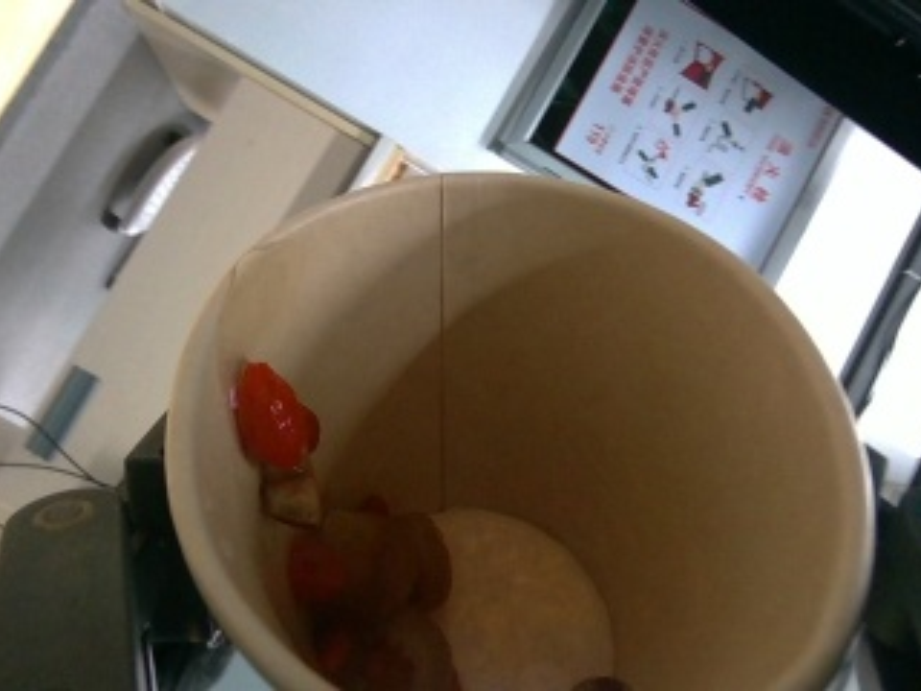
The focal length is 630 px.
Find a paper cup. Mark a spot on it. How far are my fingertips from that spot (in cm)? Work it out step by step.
Where the fingertips would meet: at (467, 393), depth ≈ 11.2 cm
Paper cup: at (554, 367), depth ≈ 12.9 cm
Ahead = object depth − fingertip depth = 12.9 − 11.2 = 1.7 cm
Right of the fingertips ≈ 1.9 cm
Down from the fingertips ≈ -0.4 cm
Total distance = √(ahead² + right² + down²) = √(1.7² + 1.9² + (-0.4)²) = 2.6 cm
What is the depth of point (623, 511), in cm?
12.8
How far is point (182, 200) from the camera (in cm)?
145.0
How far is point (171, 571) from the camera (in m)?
0.075
